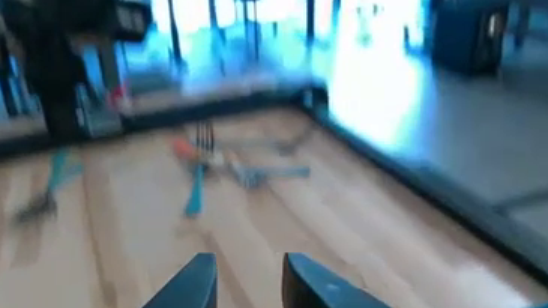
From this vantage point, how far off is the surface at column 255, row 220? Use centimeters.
53.2 cm
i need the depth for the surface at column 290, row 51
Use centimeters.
472.6 cm
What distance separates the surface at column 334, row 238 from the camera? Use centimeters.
50.0 cm
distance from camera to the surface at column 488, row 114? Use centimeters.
323.9 cm
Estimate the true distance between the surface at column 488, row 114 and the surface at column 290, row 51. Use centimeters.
202.7 cm
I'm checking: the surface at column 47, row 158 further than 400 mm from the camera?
yes
